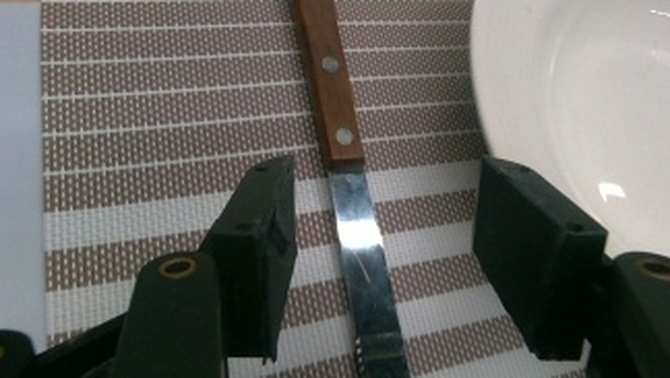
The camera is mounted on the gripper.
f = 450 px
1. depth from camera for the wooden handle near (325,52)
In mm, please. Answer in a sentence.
The distance between the camera and the wooden handle near (325,52) comes out to 160 mm.
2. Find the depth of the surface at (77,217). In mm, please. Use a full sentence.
Looking through the camera, the surface at (77,217) is about 133 mm away.
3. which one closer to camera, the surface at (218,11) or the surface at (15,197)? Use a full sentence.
Out of the surface at (218,11) and the surface at (15,197), closest to the camera is the surface at (15,197).
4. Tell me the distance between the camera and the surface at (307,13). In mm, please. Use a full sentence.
Looking through the camera, the surface at (307,13) is about 165 mm away.
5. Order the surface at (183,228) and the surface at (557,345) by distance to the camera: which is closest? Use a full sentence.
Between the surface at (183,228) and the surface at (557,345), the lens is nearest to the surface at (557,345).
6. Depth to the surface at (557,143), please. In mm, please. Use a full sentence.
Relative to the camera, the surface at (557,143) sits at a depth of 165 mm.
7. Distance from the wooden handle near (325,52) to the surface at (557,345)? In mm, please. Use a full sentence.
The segment joining the surface at (557,345) and the wooden handle near (325,52) has a length of 119 mm.
